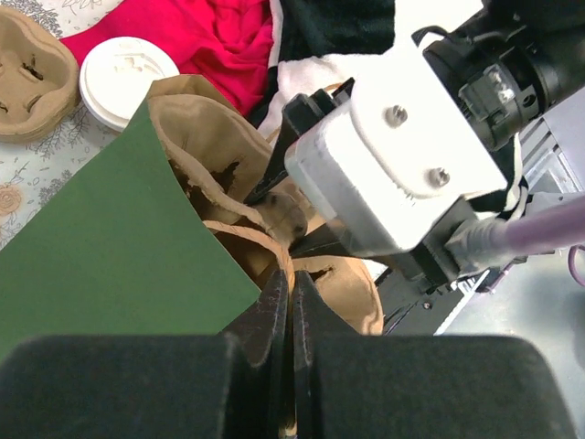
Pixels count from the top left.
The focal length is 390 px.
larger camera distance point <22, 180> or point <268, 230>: Point <22, 180>.
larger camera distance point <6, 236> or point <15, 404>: Point <6, 236>.
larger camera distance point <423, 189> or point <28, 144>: Point <28, 144>.
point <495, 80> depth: 16 cm.
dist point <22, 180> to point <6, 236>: 6 cm.
